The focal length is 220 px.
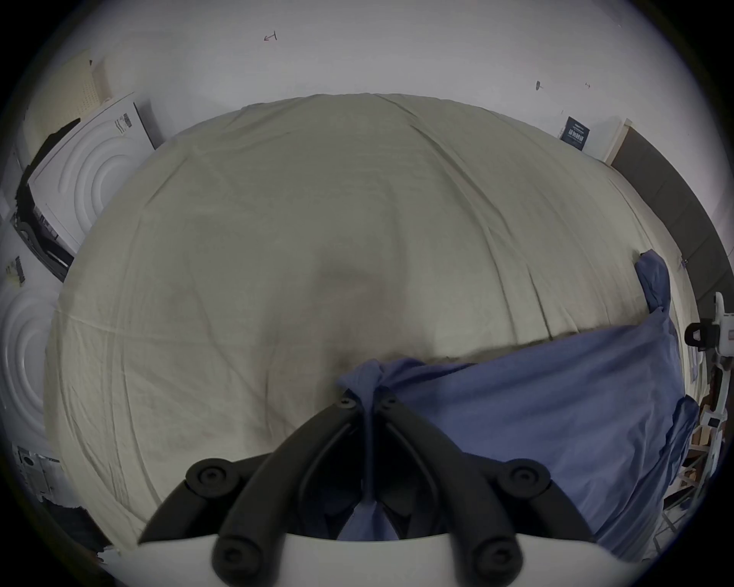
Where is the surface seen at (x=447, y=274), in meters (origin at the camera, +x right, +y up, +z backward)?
(0.058, 0.014, -0.150)

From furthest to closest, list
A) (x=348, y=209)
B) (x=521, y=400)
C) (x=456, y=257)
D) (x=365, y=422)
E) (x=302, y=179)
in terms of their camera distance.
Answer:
(x=302, y=179) > (x=348, y=209) > (x=456, y=257) > (x=521, y=400) > (x=365, y=422)

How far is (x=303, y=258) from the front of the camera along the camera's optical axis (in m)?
0.155

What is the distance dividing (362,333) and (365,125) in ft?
1.101

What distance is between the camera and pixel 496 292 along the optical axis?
145mm

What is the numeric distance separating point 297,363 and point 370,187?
0.168m

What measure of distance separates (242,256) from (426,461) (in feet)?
0.586

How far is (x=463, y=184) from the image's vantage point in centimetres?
20.7

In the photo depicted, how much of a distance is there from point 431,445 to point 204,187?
0.336 meters

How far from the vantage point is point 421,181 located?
204 mm

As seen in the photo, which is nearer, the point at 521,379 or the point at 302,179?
the point at 521,379

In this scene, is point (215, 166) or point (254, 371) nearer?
point (254, 371)

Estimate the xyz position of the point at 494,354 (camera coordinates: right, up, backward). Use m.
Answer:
(0.083, -0.039, -0.123)

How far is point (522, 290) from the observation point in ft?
0.479

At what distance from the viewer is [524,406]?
0.372 feet

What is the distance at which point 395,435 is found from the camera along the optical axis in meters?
0.070

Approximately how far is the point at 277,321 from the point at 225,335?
0.040 m

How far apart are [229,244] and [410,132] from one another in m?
0.300

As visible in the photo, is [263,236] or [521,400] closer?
[521,400]

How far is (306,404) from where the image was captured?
0.110m

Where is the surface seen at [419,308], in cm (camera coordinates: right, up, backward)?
(3.4, -0.9, -13.8)

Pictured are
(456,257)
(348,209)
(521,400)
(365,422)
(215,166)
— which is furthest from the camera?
(215,166)

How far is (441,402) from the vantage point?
11.7 centimetres
